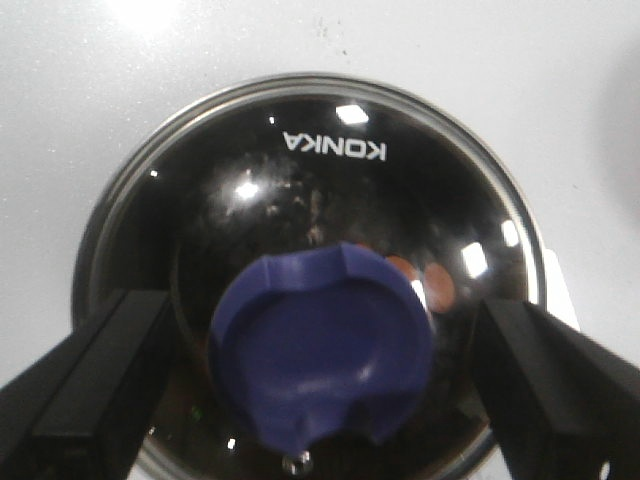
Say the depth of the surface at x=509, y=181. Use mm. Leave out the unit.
181

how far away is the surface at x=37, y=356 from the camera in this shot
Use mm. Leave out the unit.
269

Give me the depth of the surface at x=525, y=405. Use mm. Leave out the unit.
82

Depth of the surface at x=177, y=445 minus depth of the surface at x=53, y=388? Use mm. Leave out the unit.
108

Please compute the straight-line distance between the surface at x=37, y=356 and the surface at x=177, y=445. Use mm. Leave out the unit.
133

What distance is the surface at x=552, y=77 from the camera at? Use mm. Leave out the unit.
271

